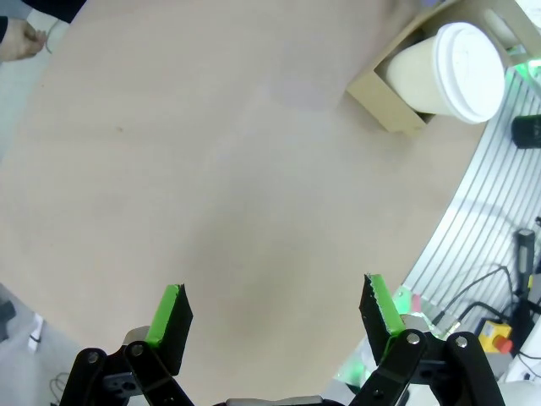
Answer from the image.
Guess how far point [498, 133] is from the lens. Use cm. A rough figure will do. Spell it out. fifty-five centimetres
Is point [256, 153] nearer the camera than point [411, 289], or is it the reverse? point [256, 153]
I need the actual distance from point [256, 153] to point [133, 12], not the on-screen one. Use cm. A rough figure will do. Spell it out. twenty-six centimetres
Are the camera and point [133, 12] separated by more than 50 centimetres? no
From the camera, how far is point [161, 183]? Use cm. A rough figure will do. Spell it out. thirty-six centimetres
